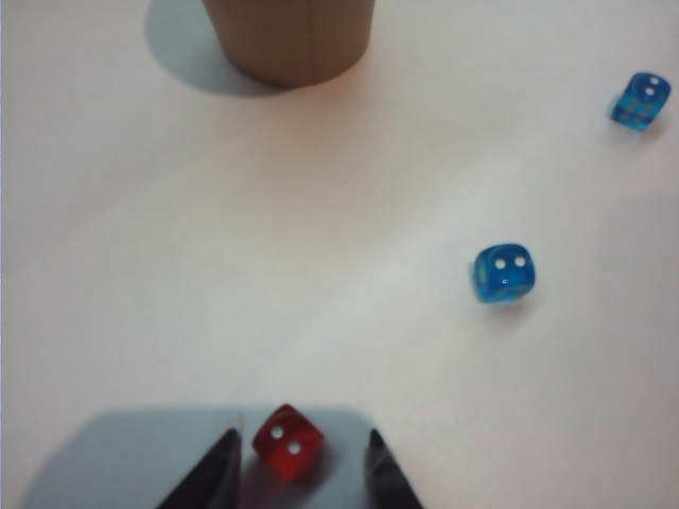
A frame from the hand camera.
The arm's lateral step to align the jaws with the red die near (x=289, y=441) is 3 millimeters to the left.
